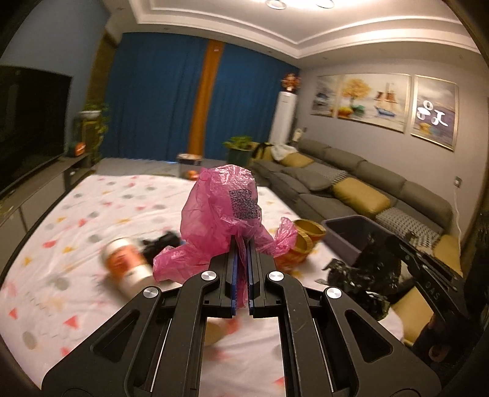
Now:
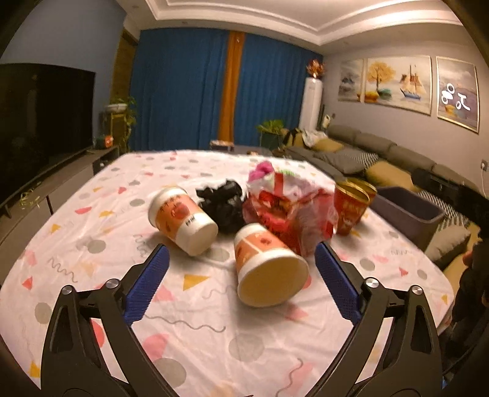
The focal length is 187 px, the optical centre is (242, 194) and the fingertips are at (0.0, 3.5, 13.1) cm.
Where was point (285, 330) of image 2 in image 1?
[208, 368]
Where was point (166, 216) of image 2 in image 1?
[112, 267]
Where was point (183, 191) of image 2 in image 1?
[129, 239]
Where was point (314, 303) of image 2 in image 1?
[239, 347]
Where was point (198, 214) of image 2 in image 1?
[138, 267]
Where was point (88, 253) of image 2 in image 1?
[57, 290]
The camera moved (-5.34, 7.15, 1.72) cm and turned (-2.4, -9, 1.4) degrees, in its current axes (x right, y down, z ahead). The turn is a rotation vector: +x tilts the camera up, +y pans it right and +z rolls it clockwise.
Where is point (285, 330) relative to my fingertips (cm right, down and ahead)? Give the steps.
In image 1: (208, 368)
Lens distortion: too large to triangulate
Estimated depth: about 14.5 cm
Right of the camera: about 4.3 cm
Down from the camera: about 13.5 cm
Offset = (right, down, depth) - fingertips = (4.3, 13.5, 14.5) - (0.0, 3.5, 13.1) = (4.3, 10.0, 1.4) cm
Would closing now pinch that exact spot? no
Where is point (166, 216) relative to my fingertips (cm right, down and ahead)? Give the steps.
In image 1: (112, 267)
Lens distortion: too large to triangulate
Estimated depth: about 21.6 cm
Right of the camera: about -9.4 cm
Down from the camera: about 2.8 cm
Offset = (right, down, depth) - fingertips = (-9.4, 2.8, 21.6) - (0.0, 3.5, 13.1) = (-9.4, -0.7, 8.5) cm
Would closing now pinch that exact spot? no
